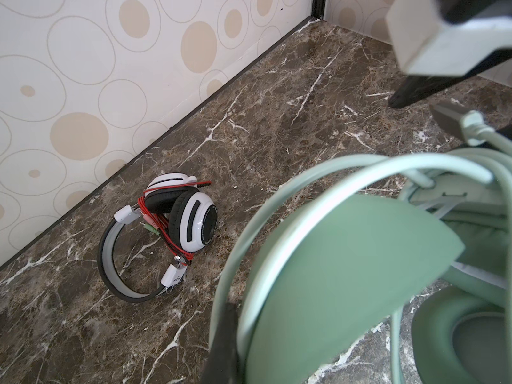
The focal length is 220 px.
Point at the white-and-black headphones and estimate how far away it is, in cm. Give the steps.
Pixel: (173, 197)
Edges: (122, 208), (191, 259)
Apparent size = sqrt((191 - 122)^2 + (259 - 208)^2) = 86 px
True size ≈ 15.5 cm
Depth = focal length * true size / apparent size = 220 * 15.5 / 86 = 39.7 cm
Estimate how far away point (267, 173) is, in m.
0.454
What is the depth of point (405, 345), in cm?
29.8
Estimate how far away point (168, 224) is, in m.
0.375
